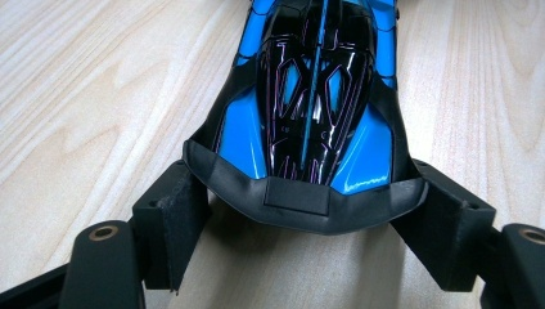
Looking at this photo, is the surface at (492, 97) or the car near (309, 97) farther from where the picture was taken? the surface at (492, 97)
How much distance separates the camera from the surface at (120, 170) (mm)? 113 millimetres
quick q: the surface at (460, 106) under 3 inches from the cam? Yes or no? no
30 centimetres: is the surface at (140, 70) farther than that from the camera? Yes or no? no
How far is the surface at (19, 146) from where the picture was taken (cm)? 11.8 centimetres
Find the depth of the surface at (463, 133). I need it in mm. 120 millimetres
